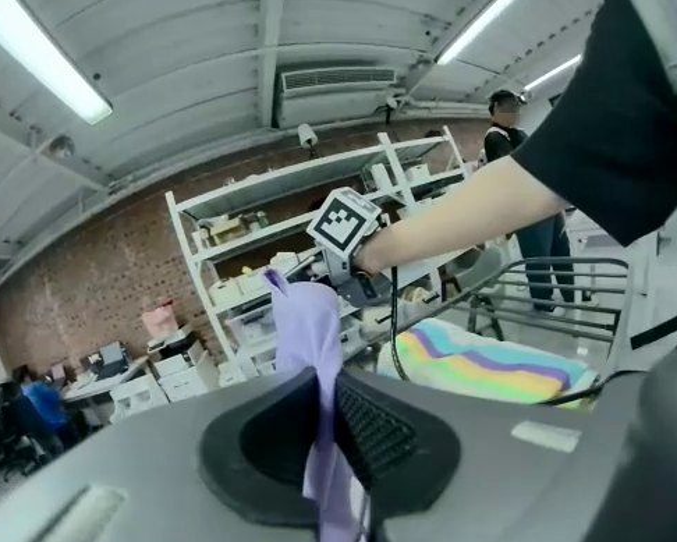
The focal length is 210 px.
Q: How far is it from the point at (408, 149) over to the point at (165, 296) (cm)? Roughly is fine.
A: 310
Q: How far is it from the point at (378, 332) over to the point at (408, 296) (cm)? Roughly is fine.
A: 46
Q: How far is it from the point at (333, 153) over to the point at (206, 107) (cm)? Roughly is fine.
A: 148
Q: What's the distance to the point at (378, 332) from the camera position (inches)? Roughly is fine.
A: 69
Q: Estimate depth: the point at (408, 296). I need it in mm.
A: 1922
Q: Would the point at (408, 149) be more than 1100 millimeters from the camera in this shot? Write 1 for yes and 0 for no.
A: 1
